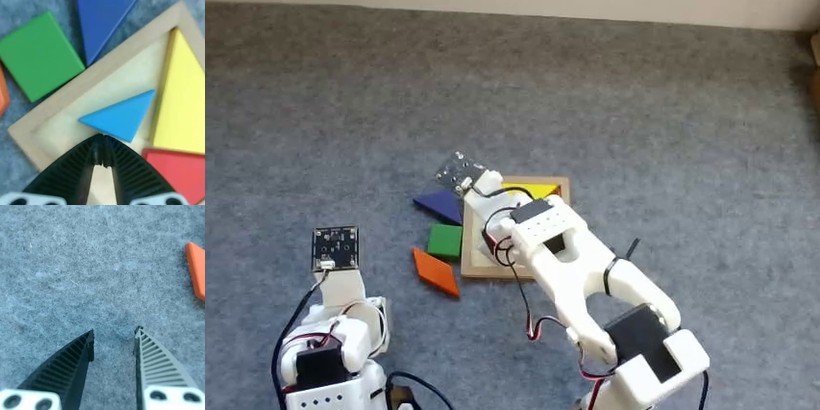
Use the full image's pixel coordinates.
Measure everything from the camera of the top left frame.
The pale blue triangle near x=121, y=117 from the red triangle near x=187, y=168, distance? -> About 53mm
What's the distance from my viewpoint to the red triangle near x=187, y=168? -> About 116mm
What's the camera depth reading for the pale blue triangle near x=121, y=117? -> About 111mm
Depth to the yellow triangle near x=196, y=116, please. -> About 111mm
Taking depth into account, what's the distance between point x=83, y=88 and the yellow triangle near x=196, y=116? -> About 68mm
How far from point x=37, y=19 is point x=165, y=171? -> About 110mm
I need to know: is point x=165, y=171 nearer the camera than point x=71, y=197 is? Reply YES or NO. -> NO
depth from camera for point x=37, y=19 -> About 98mm
